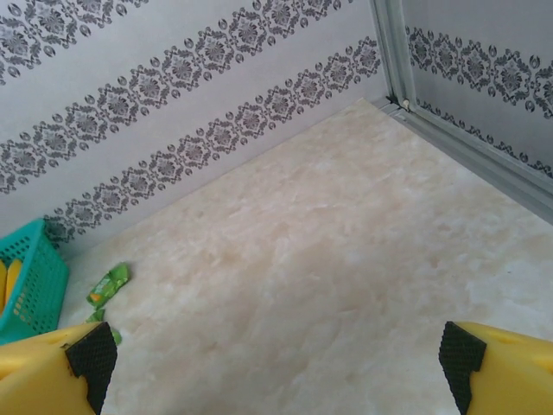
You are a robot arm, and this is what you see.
**Let me know the depth of the spot at (485, 204).**
Around 38.6 cm.

**Estimate how far from the lens the desk located at (346, 259) is.**
The camera is 41.1 cm from the desk located at (346, 259).

**How far is the spot at (262, 196) from me, looking through this camera?**
It's about 56.5 cm away.

**Could you figure out which of the spot at (399, 141) and the spot at (299, 119) is farther away?**
That's the spot at (299, 119).

**Let me know the depth of the spot at (291, 377).**
33.9 cm, roughly.

